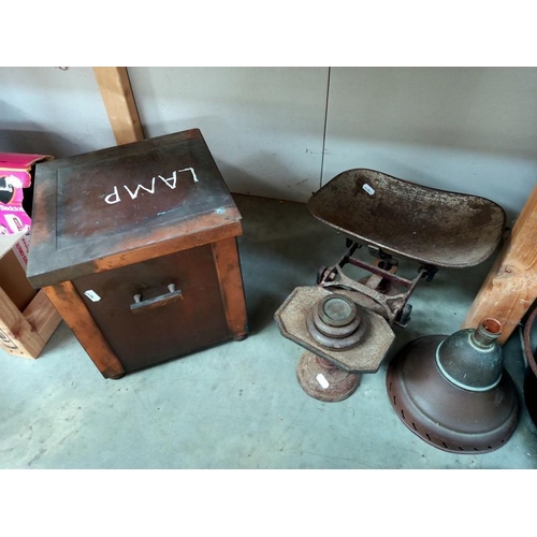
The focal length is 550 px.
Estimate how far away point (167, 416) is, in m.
0.911
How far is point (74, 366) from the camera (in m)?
0.978
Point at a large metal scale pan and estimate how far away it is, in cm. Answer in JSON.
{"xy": [410, 218], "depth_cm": 100.7}
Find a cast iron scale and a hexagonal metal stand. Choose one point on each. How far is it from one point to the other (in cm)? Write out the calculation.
Cast iron scale: at (385, 293), depth ≈ 98.1 cm
Hexagonal metal stand: at (325, 360), depth ≈ 92.9 cm
Difference across the image ≈ 15.5 cm
Depth difference = 98.1 - 92.9 = 5.2 cm
Straight-line distance = √(difference across the image² + depth difference²) = √(15.5² + 5.2²) = 16.3 cm
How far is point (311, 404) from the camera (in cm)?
91.6
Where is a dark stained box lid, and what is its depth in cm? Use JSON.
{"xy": [126, 206], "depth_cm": 82.0}
